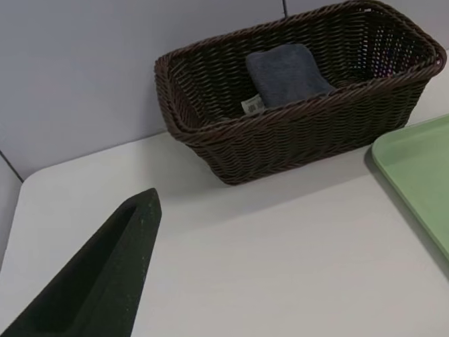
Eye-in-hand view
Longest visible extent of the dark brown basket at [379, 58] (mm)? around 293 millimeters
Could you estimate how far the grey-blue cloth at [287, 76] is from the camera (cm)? around 51.5 centimeters
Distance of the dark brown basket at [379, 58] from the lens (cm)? around 55.5 centimeters
